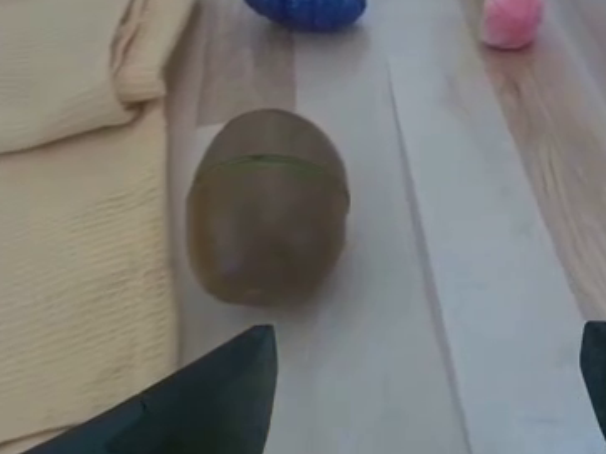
Quick check: width of the kiwi?
Options: 3.6 inches | 1.9 inches
Answer: 1.9 inches
Depth estimate for the kiwi, please.
Options: 3.3 inches | 6.1 inches
Answer: 6.1 inches
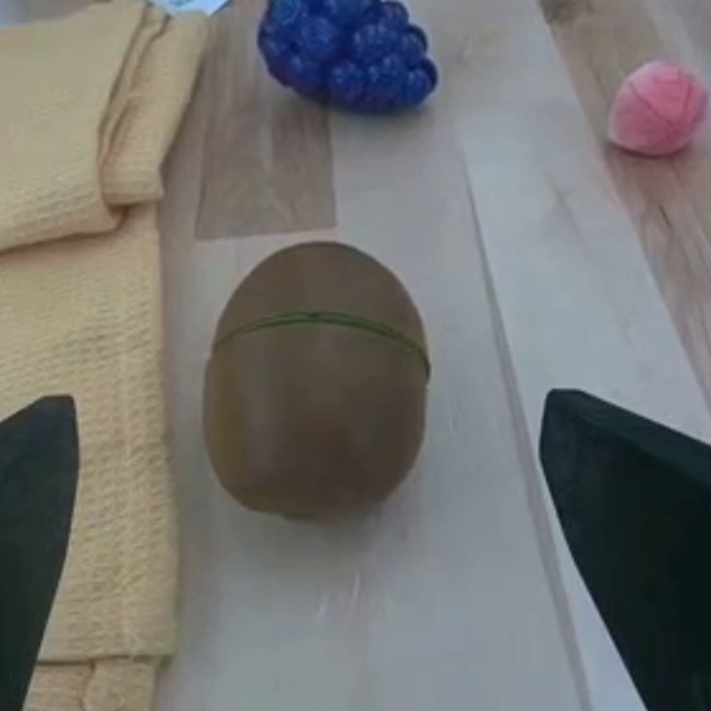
Quick check: width of the brown kiwi?
Options: 0.9 inches | 1.9 inches
Answer: 1.9 inches
Depth estimate for the brown kiwi, please.
Options: 3.9 inches | 2.3 inches | 1.3 inches | 6.8 inches
Answer: 6.8 inches
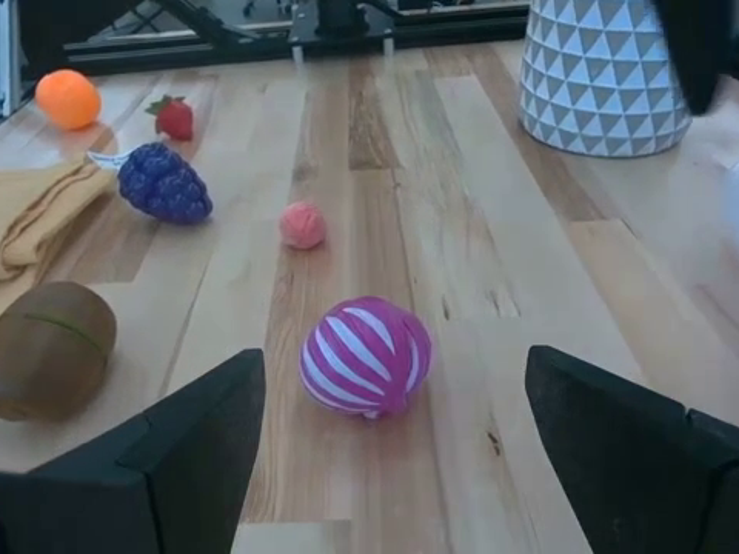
Quick check: width of the striped ball?
Options: 1.9 inches | 0.9 inches
Answer: 1.9 inches
Depth estimate for the pot, please.
Options: 60.6 inches | 13.0 inches | 28.0 inches
Answer: 13.0 inches
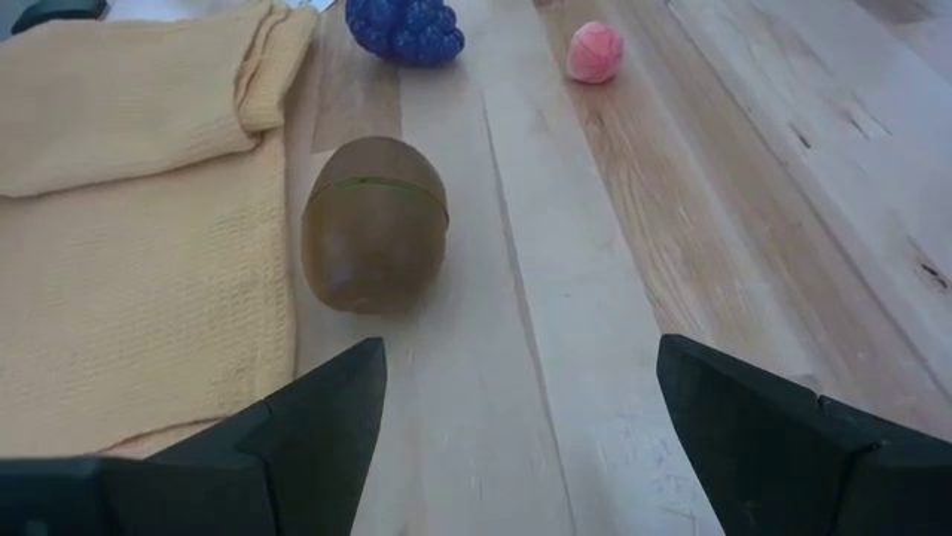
Depth estimate for the brown kiwi, please.
Options: 11.5 inches | 6.1 inches
Answer: 6.1 inches
